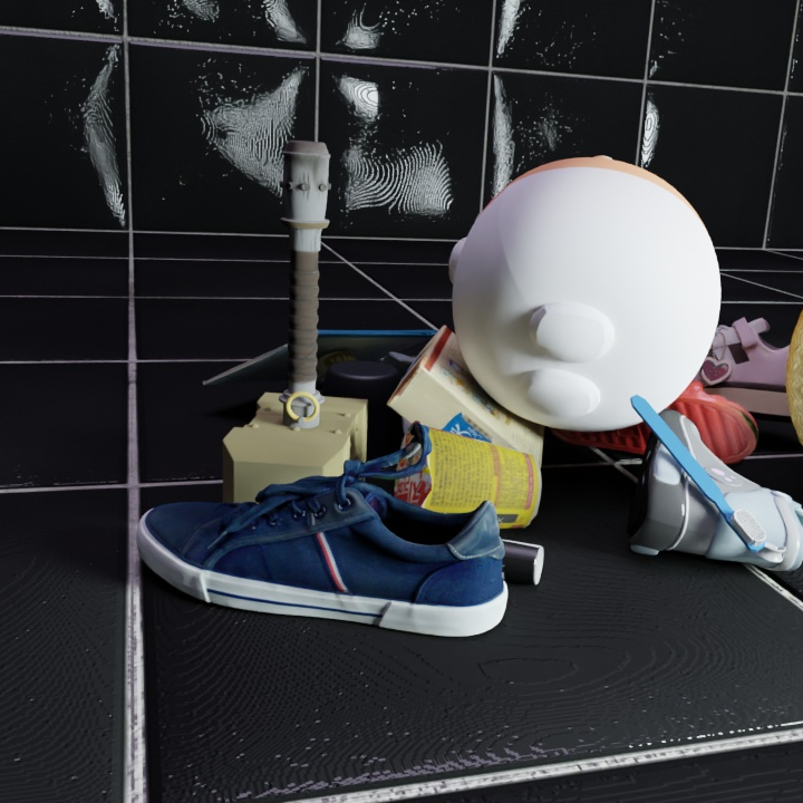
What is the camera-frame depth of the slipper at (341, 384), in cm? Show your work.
Opposite edges: (280, 399), (401, 372)
Physical span across the view ≈ 14.8 cm
Apparent span = sqrt((401 - 280)^2 + (399 - 372)^2) = 124 px
Focal length ≈ 1020 px
Depth = focal length * physical span / apparent span = 1020 * 14.8 / 124 = 121.7 cm
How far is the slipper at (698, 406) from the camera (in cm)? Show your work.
Opposite edges: (553, 430), (755, 447)
Physical span across the view ≈ 22.2 cm
Apparent span = sqrt((755 - 553)^2 + (447 - 430)^2) = 203 px
Depth = focal length * physical span / apparent span = 1020 * 22.2 / 203 = 111.5 cm
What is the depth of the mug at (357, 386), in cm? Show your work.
Opposite edges: (368, 360), (368, 458)
Physical span across the view ≈ 10.6 cm
Apparent span = 458 - 360 = 98 px
Depth = focal length * physical span / apparent span = 1020 * 10.6 / 98 = 110.3 cm
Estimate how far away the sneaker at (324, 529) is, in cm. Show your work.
Opposite edges: (140, 518), (503, 567)
Physical span across the view ≈ 27.4 cm
Apparent span = sqrt((503 - 140)^2 + (567 - 518)^2) = 366 px
Depth = focal length * physical span / apparent span = 1020 * 27.4 / 366 = 76.4 cm
